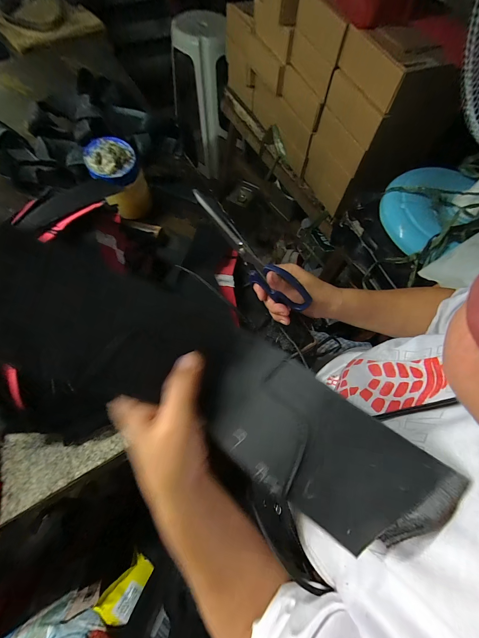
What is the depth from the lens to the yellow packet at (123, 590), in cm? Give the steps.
Edge pixels: (146, 558), (104, 624)
True span across the line of sight ~ 12.1 cm
Span in pixels = sqrt((146 - 104)**2 + (624 - 558)**2) = 78 px
Focal length ~ 250 px
Depth = focal length * true span / span in pixels = 250 * 12.1 / 78 = 38.8 cm
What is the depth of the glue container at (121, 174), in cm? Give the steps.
Edge pixels: (98, 138), (141, 218)
True span across the line of sight ~ 15.5 cm
Span in pixels = sqrt((141 - 98)**2 + (218 - 138)**2) = 91 px
Depth = focal length * true span / span in pixels = 250 * 15.5 / 91 = 42.6 cm
